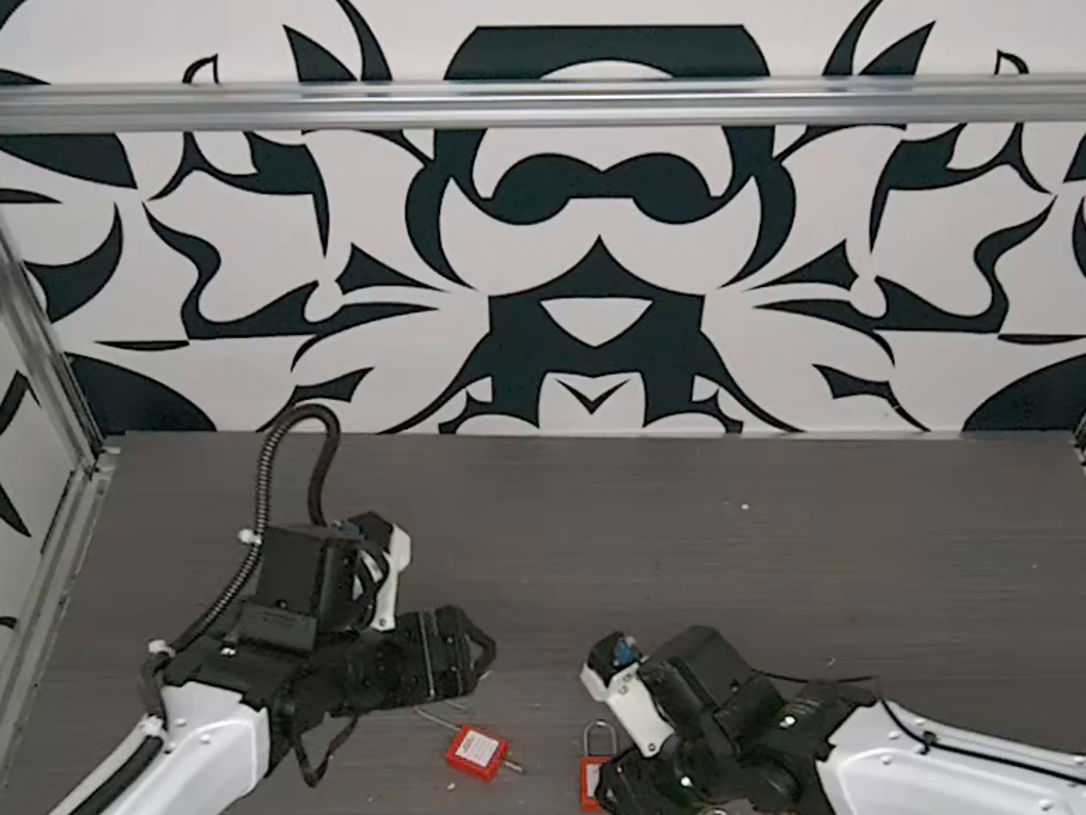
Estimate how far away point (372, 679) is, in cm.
74.9
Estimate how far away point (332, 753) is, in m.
0.76
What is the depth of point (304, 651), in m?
0.67
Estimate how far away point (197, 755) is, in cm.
55.5
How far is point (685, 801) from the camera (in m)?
0.79
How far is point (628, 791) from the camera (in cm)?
78.3
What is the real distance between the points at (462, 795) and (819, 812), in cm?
40.5
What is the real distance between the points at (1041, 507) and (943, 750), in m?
0.71
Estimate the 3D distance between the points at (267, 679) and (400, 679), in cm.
16.6
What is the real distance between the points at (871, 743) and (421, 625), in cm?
32.4
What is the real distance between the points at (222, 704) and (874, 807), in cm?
37.2
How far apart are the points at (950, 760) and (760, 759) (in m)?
0.13
